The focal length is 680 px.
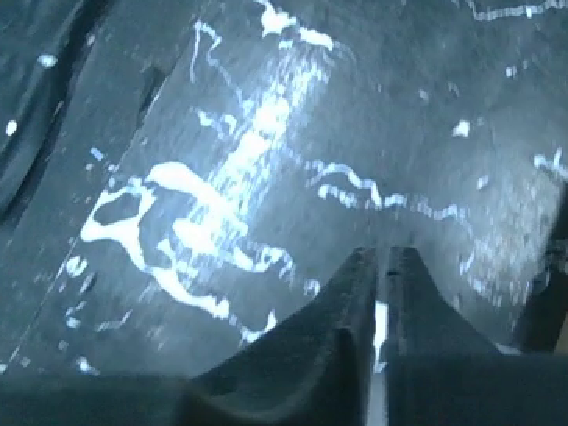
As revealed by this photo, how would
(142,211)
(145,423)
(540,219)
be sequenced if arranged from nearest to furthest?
1. (145,423)
2. (540,219)
3. (142,211)

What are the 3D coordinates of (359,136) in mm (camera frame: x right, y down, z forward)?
(26, -26, 232)

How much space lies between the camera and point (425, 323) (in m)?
0.095

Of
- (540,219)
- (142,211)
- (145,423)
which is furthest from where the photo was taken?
(142,211)

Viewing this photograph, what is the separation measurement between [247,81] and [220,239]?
0.055 meters

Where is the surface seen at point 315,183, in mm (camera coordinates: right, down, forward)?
(12, -10, 236)

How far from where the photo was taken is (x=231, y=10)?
0.777 feet

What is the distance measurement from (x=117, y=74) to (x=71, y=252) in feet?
0.211

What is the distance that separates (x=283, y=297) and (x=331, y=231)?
0.028m

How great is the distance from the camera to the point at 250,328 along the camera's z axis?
0.244 metres

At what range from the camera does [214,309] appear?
0.246 metres

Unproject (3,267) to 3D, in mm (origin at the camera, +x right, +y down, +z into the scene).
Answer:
(-97, 19, 263)

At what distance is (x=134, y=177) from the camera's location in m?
0.248

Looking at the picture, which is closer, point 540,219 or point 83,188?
point 540,219

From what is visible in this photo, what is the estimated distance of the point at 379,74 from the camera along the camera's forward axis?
229mm

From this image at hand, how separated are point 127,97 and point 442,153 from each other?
0.113m

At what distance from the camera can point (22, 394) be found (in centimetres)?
3.6

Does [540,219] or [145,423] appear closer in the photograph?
[145,423]

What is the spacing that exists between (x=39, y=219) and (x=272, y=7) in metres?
0.112

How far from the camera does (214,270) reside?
9.65 inches

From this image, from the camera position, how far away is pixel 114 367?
0.255 m

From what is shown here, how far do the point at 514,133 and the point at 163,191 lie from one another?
123mm

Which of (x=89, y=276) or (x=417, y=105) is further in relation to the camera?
(x=89, y=276)
